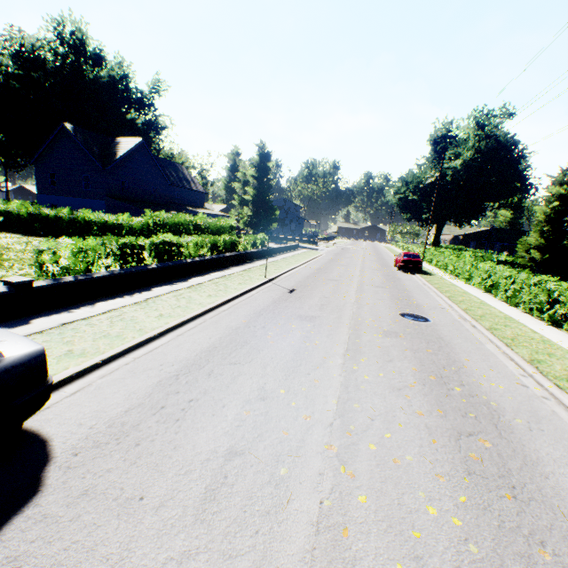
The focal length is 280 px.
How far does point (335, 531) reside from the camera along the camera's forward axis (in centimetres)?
285

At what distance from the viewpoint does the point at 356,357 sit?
6.87 m

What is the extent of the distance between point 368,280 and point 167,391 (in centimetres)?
1528

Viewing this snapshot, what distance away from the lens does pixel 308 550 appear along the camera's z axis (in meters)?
2.65

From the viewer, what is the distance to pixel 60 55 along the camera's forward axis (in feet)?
135

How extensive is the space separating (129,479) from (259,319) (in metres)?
5.88

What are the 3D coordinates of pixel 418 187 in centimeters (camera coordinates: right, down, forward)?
(2247, -1609, 4747)

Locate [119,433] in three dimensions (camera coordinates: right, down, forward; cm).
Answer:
(-221, 201, 382)

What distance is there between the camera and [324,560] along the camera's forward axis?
2590 mm

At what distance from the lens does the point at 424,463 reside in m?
3.83

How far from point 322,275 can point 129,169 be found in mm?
28888

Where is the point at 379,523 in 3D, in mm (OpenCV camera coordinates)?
(1001, 2510, 2980)

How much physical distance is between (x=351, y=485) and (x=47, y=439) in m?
3.84

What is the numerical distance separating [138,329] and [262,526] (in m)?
5.43

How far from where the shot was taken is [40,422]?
3867 millimetres

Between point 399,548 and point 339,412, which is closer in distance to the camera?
point 399,548

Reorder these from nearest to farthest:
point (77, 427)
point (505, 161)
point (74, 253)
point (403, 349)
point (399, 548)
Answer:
point (399, 548) → point (77, 427) → point (403, 349) → point (74, 253) → point (505, 161)

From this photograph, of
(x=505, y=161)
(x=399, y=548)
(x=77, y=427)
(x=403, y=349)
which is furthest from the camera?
(x=505, y=161)

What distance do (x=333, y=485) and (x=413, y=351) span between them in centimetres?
517

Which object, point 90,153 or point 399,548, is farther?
point 90,153

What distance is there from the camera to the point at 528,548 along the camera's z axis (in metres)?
2.89

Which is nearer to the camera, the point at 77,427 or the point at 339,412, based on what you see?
the point at 77,427

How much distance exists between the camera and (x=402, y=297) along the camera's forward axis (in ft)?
46.3
